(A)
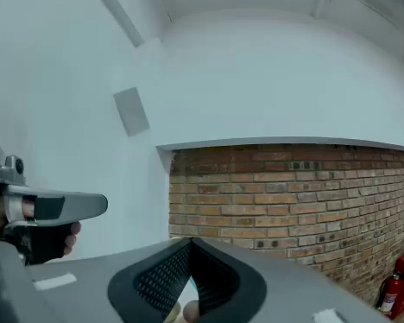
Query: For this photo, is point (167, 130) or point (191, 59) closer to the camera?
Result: Point (167, 130).
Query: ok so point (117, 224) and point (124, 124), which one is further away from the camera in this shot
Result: Point (124, 124).
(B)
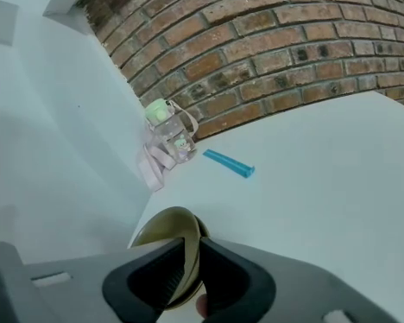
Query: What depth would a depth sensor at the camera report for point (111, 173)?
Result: 26.3 cm.
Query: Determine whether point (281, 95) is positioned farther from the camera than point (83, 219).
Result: Yes.
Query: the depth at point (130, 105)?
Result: 36.7 cm.
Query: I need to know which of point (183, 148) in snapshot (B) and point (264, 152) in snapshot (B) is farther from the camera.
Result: Point (183, 148) in snapshot (B).
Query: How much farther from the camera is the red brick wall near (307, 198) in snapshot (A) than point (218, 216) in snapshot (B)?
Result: 38.0 cm.
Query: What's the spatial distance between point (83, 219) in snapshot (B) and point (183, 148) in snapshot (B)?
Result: 28.7 cm.
